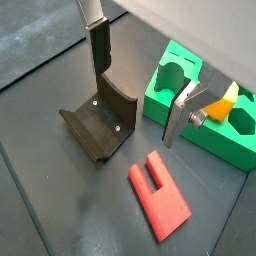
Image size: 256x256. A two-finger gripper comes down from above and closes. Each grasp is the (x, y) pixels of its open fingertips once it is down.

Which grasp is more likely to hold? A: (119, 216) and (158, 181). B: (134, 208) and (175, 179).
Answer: B

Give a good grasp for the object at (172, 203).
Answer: [[136, 210], [175, 179]]

